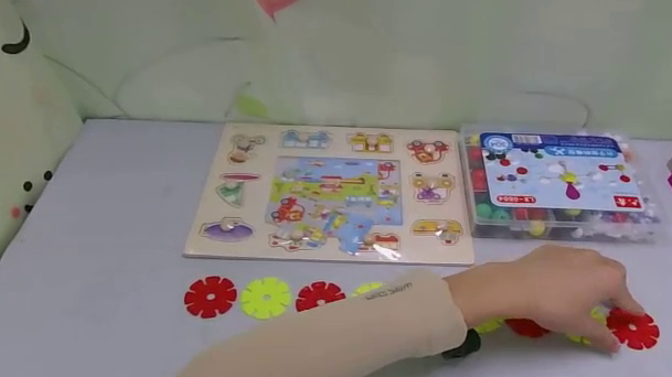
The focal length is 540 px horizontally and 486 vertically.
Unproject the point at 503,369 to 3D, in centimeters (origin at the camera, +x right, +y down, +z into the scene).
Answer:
(15.0, 18.1, 47.8)

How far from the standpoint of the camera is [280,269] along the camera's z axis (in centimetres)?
55.0

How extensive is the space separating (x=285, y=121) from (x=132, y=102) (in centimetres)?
19.4

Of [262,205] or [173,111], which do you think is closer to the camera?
[262,205]

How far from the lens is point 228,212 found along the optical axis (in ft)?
1.96

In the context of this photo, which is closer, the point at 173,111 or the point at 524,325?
the point at 524,325

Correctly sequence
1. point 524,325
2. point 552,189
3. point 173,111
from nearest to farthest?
point 524,325 < point 552,189 < point 173,111

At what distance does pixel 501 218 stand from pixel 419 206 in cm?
9.2

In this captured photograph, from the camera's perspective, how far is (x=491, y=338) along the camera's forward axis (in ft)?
1.61

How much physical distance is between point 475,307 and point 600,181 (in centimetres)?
28.2

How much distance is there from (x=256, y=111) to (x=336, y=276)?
0.28 metres

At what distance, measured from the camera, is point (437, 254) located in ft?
1.83

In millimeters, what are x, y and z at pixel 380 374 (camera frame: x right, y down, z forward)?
(38, 175, 460)

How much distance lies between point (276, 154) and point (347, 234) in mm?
156

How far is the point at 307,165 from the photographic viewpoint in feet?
2.13

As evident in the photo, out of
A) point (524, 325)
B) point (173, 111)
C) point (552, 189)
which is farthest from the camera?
point (173, 111)

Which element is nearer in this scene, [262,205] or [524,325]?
[524,325]

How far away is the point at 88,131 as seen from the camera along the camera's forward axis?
0.70 meters

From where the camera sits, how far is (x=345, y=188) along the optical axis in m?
0.62

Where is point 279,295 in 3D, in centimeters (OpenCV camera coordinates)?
(-5.4, 11.5, 53.1)

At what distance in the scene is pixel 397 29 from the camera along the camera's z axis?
0.60 meters

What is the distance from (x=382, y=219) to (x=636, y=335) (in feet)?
0.91

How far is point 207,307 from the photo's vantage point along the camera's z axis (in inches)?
20.75
